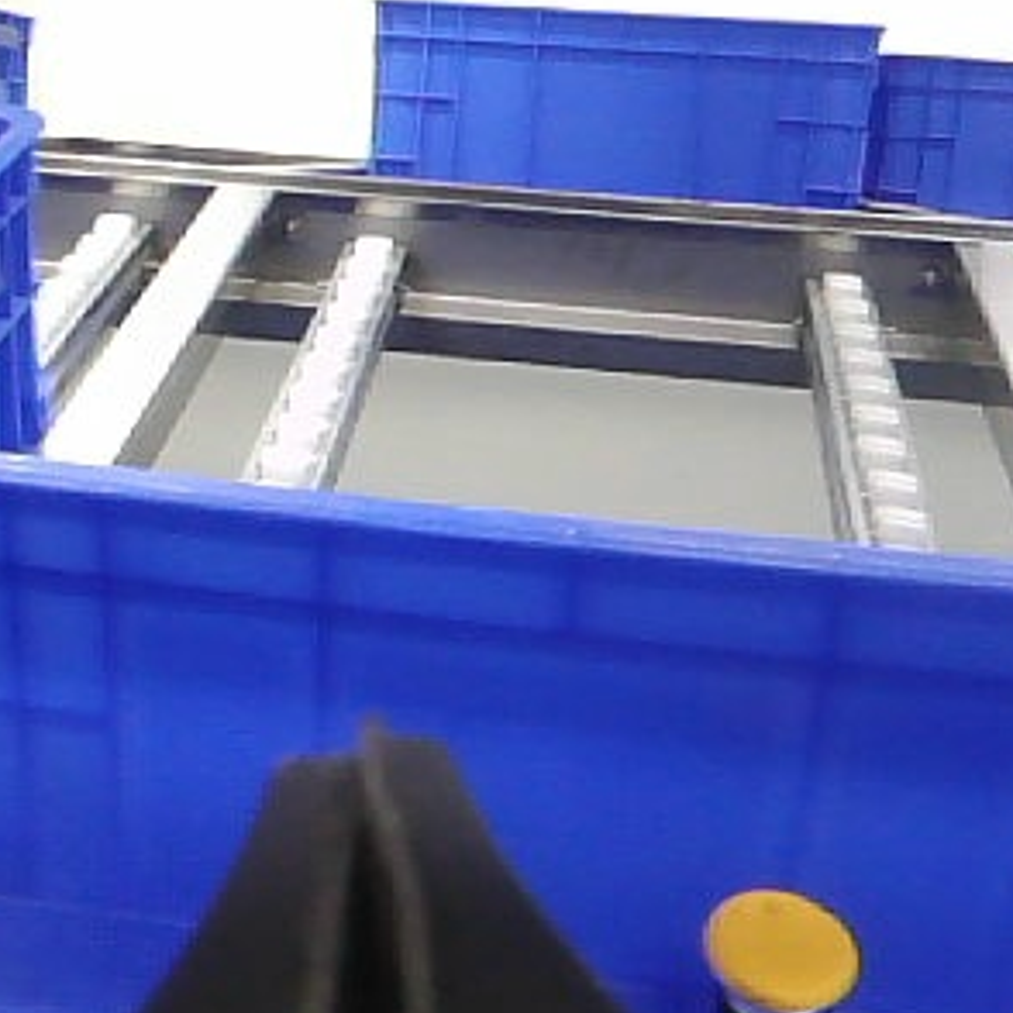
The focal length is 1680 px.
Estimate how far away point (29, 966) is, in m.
0.516
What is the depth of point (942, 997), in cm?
49.2
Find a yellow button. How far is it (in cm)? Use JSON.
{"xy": [776, 949], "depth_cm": 42.8}
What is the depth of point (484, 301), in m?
1.098
